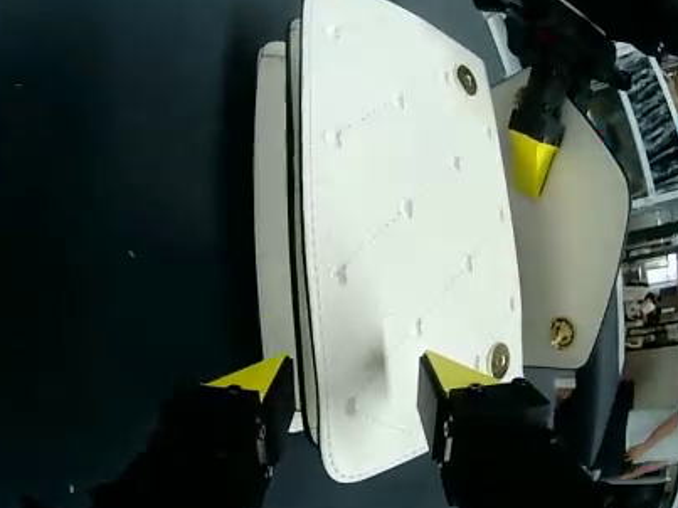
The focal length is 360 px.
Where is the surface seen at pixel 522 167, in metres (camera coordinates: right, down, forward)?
(0.109, -0.050, 0.187)

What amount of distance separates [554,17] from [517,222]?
0.416 feet

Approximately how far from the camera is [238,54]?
0.541 feet

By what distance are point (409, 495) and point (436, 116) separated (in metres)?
0.24

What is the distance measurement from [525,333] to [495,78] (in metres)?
0.40

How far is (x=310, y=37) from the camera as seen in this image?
11.0cm

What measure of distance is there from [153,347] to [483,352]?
0.14 m

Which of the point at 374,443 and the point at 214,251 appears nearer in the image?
the point at 374,443

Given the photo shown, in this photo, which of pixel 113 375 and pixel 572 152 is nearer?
pixel 113 375

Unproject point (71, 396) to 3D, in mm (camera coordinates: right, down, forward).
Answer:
(-101, 56, 98)

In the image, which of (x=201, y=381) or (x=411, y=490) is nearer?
(x=201, y=381)

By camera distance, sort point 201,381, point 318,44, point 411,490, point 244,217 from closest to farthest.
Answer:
point 318,44, point 201,381, point 244,217, point 411,490

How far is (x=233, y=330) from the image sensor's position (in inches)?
5.87

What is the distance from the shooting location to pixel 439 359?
10.8 centimetres

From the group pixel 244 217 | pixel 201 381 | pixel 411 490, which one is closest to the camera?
pixel 201 381

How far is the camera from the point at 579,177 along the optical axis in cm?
16.3

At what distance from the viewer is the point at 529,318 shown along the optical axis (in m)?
0.20

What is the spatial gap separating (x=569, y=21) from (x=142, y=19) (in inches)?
8.70

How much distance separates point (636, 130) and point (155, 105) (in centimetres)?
287.0

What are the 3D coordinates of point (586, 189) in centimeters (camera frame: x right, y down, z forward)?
(13.6, -3.3, 15.9)

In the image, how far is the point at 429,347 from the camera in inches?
5.27

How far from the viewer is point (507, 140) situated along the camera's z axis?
0.666ft

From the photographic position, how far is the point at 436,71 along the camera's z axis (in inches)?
5.97
